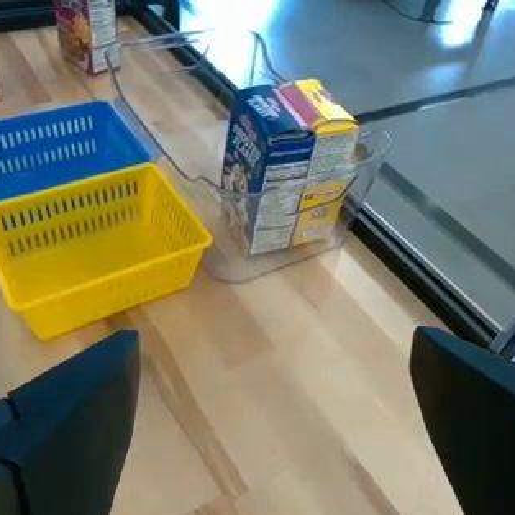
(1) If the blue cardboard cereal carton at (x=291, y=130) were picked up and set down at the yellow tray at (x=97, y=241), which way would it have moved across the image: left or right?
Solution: Left.
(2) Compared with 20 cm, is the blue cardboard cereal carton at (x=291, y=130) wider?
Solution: No.
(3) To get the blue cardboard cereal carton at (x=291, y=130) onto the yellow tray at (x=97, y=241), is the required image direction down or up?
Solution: Down.
